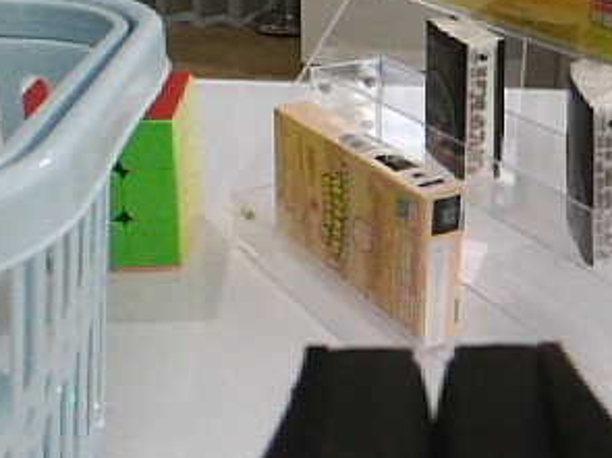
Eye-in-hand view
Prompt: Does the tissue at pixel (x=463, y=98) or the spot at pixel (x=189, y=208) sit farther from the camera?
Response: the spot at pixel (x=189, y=208)

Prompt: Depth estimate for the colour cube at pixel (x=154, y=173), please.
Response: 57.0 cm

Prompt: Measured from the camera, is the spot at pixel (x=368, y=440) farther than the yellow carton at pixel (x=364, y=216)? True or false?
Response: false

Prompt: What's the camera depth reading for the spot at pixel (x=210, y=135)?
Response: 79.0 cm

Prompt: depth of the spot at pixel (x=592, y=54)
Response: 47.9 cm

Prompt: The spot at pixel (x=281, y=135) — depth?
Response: 58.2 cm

